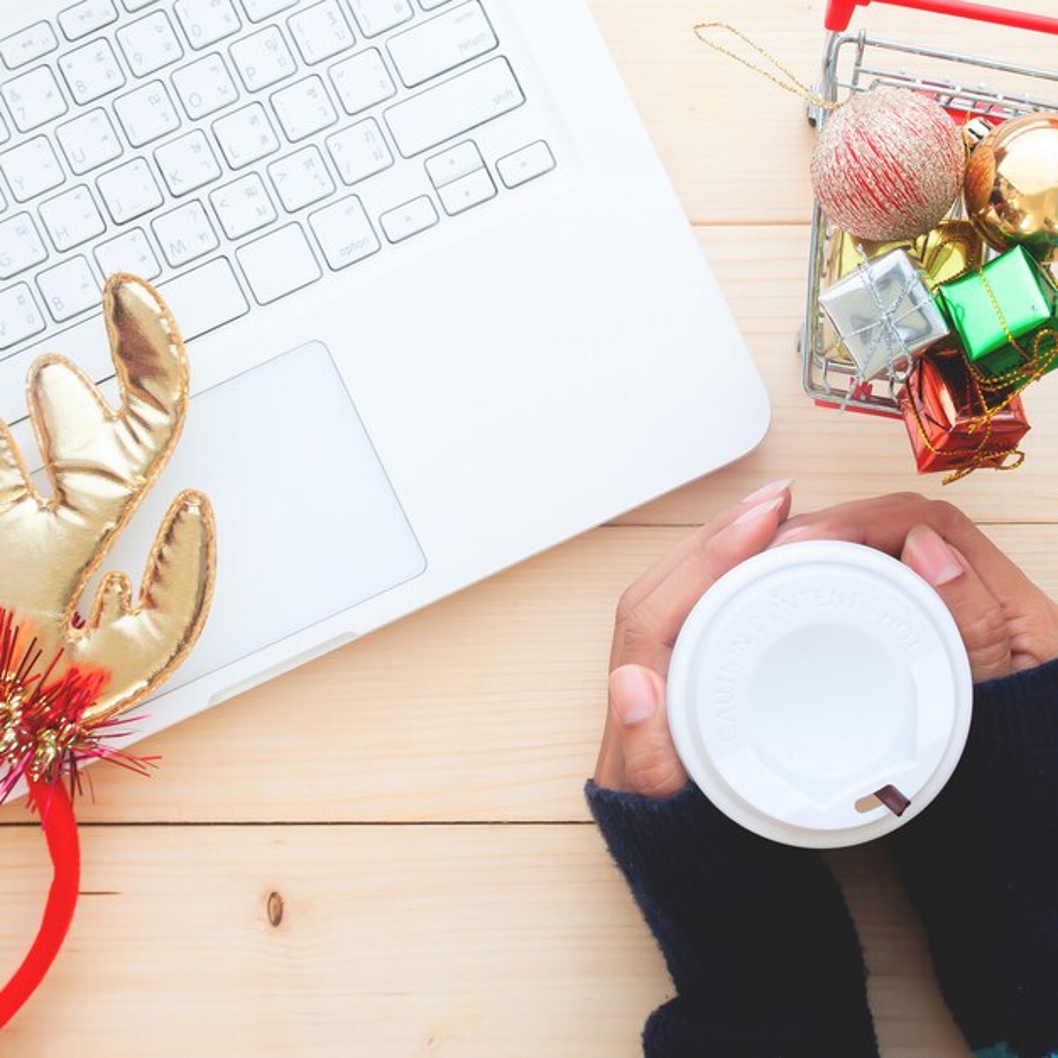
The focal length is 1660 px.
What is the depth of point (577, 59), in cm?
57.7
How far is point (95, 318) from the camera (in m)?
0.583
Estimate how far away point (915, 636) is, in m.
0.534
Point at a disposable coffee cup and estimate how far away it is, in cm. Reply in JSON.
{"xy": [820, 695], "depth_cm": 53.7}
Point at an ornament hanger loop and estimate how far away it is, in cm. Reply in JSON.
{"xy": [763, 70], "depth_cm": 61.5}
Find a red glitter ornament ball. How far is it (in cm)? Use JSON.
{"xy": [888, 164], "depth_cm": 46.8}
